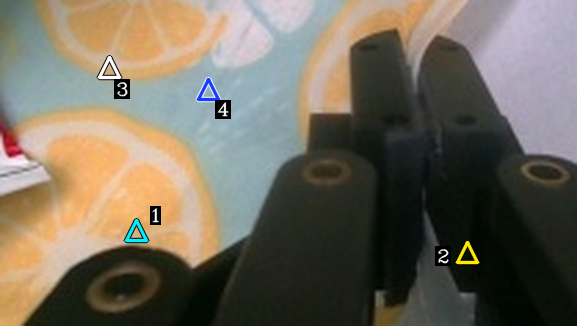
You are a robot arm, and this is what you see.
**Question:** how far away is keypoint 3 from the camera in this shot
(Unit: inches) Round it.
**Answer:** Around 4 inches.

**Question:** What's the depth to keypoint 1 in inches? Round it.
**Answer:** Around 4 inches.

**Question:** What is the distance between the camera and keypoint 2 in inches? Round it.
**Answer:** Around 3 inches.

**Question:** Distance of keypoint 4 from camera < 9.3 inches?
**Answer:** Yes.

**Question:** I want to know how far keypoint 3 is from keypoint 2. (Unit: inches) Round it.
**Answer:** Around 3 inches.

